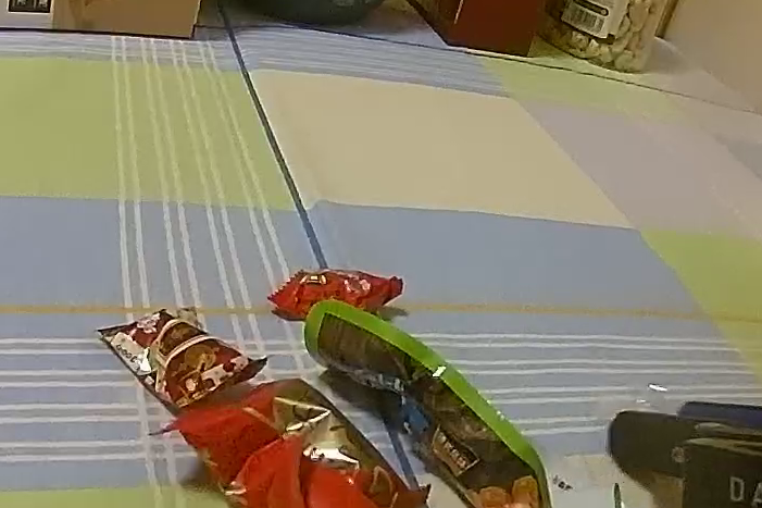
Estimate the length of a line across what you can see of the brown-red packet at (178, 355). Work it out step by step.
Real span: about 2.6 cm
Endpoints: (157, 399), (195, 323)
Span in the image = sqrt((195 - 157)^2 + (399 - 323)^2) = 85 px
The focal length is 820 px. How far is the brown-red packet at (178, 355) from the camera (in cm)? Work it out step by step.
Depth = focal length * real span / span in the image = 820 * 2.6 / 85 = 25.1 cm
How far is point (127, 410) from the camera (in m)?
0.23
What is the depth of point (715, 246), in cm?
40.0
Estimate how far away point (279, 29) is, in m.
0.49
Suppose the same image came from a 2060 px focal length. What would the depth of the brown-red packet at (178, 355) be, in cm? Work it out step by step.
Depth = focal length * real span / span in the image = 2060 * 2.6 / 85 = 63.0 cm
